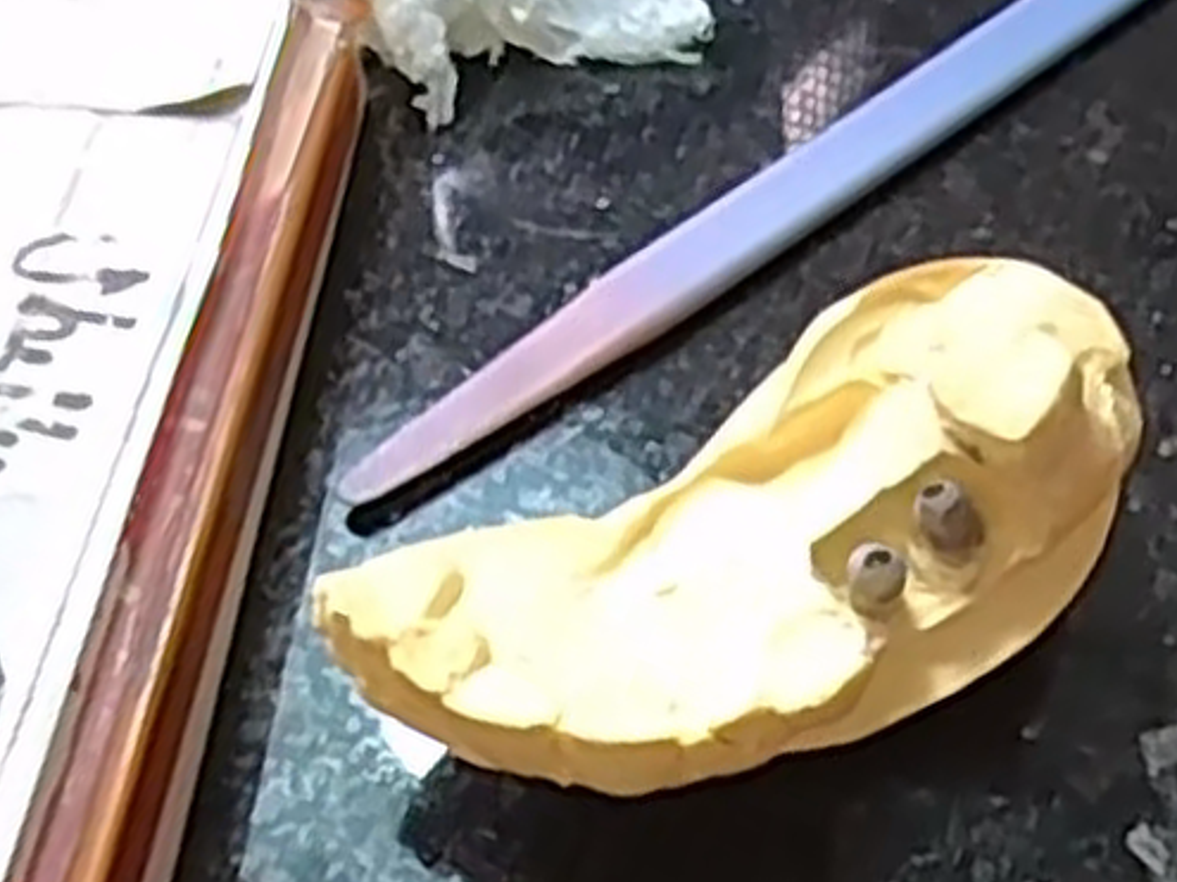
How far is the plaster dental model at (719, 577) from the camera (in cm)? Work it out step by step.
Edge pixels: (377, 709), (1114, 315)
Physical size ≈ 7.0 cm
Size in pixels = sqrt((1114 - 377)^2 + (709 - 315)^2) = 836 px
Focal length ≈ 1660 px
Depth = focal length * physical size / size in pixels = 1660 * 7.0 / 836 = 13.9 cm
